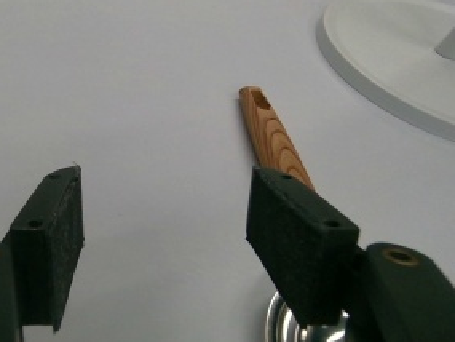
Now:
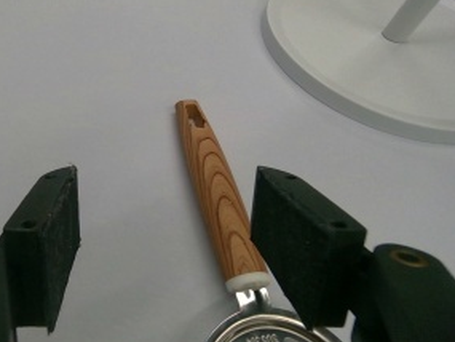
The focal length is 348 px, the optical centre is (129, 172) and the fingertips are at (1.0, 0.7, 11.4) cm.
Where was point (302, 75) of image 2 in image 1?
[358, 79]
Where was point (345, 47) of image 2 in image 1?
[399, 58]
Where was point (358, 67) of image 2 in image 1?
[412, 77]
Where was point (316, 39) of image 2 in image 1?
[371, 49]
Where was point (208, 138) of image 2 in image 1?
[274, 119]
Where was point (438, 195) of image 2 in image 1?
out of view
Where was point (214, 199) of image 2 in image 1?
[282, 170]
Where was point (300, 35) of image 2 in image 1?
[356, 44]
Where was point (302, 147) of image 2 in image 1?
[356, 141]
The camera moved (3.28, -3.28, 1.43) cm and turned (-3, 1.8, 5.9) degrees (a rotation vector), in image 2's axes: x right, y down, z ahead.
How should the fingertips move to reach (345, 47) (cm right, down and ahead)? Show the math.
In image 1: (399, 58)
Lens distortion: small
Without the rotation = (399, 58) rotated by (3, -1.8, -5.9) degrees = (373, 14)
Shift in y = 14 - 47 = -33 px
Pixels from centre = 14 - 172 = -158 px
Depth = (focal length * move down - pixels from centre * move ahead) / shift = (348 * (-3.28) - (-158) * 1.43) / (-33) = (-1141.44 - (-225.94)) / (-33) = -915.5 / (-33) = 27.7 cm
Right of the camera: about 17.4 cm
Down from the camera: about -10.1 cm
Offset = (right, down, depth) - fingertips = (17.4, -10.1, 27.7) - (1.0, 0.7, 11.4) = (16.4, -10.8, 16.3) cm
Between the fingers? no
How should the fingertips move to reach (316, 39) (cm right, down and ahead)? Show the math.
In image 1: (371, 49)
Lens distortion: small
Without the rotation = (371, 49) rotated by (3, -1.8, -5.9) degrees = (345, 7)
Shift in y = 7 - 39 = -32 px
Pixels from centre = 7 - 172 = -165 px
Depth = (focal length * move down - pixels from centre * move ahead) / shift = (348 * (-3.28) - (-165) * 1.43) / (-32) = (-1141.44 - (-235.95)) / (-32) = -905.49 / (-32) = 28.3 cm
Right of the camera: about 15.4 cm
Down from the camera: about -11.0 cm
Offset = (right, down, depth) - fingertips = (15.4, -11.0, 28.3) - (1.0, 0.7, 11.4) = (14.4, -11.7, 16.9) cm
Between the fingers? no
